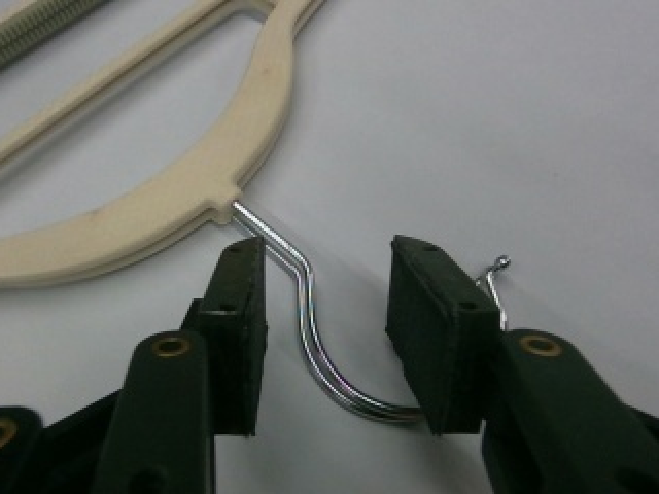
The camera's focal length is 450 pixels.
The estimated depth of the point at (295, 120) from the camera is 14.6 centimeters.
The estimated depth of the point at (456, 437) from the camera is 10.0 centimeters.
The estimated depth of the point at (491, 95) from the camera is 14.8 centimeters.
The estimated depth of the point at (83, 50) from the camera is 16.8 centimeters.
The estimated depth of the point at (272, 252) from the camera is 12.3 centimeters.
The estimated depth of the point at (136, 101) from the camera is 15.2 centimeters.
